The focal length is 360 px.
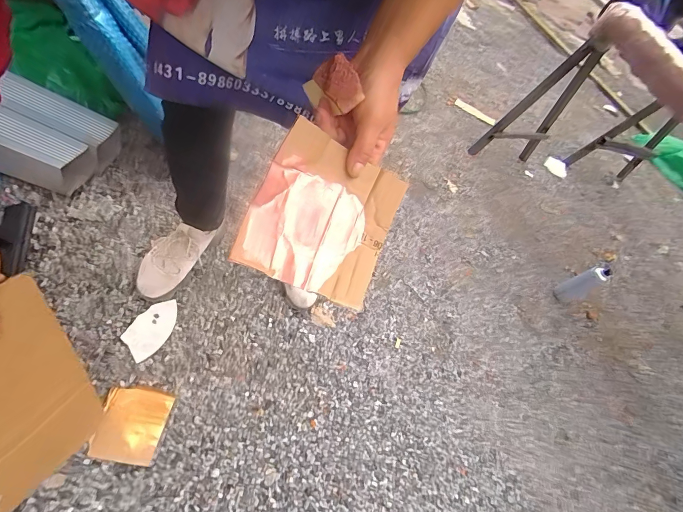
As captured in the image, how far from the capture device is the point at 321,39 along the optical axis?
1.580 feet

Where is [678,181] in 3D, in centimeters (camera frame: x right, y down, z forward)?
(170.7, -37.5, 183.4)

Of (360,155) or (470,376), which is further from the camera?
(470,376)

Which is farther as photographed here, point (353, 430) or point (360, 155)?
point (353, 430)

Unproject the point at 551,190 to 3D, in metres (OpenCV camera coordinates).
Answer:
(0.894, -0.280, 1.541)

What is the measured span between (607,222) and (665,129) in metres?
0.43

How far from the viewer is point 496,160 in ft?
5.02

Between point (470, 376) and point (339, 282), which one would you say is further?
point (470, 376)

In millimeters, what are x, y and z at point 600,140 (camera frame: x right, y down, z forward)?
(1109, -495, 1552)

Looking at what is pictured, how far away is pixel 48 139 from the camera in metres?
0.76

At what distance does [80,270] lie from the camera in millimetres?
798

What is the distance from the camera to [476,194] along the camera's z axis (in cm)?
137.1

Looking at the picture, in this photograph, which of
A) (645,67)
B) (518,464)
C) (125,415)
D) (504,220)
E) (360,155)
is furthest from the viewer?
(504,220)

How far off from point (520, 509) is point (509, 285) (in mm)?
608

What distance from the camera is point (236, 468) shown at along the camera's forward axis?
2.284 feet

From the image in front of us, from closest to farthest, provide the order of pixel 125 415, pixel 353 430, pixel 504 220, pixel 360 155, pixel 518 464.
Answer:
pixel 360 155 < pixel 125 415 < pixel 353 430 < pixel 518 464 < pixel 504 220

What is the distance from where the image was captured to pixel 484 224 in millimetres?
1292

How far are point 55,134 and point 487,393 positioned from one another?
1.19 meters

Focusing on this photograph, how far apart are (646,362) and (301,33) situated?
140.2 cm

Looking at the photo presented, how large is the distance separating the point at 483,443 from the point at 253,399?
56.9cm

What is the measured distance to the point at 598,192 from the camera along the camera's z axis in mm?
1618

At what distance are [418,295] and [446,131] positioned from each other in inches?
33.28

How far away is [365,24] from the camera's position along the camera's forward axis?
1.561 feet
